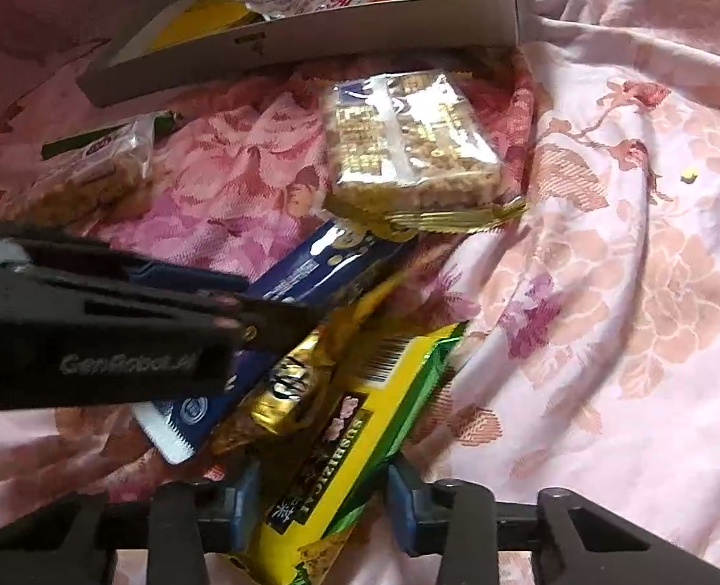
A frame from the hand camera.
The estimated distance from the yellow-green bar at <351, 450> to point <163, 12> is 0.49 meters.
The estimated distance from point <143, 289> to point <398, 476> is 0.08 meters.
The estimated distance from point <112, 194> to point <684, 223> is 0.31 meters.
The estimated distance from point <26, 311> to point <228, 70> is 0.28 meters.
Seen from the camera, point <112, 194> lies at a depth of 0.27 meters.
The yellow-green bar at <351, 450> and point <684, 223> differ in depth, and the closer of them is the yellow-green bar at <351, 450>.
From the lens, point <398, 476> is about 0.11 meters away.
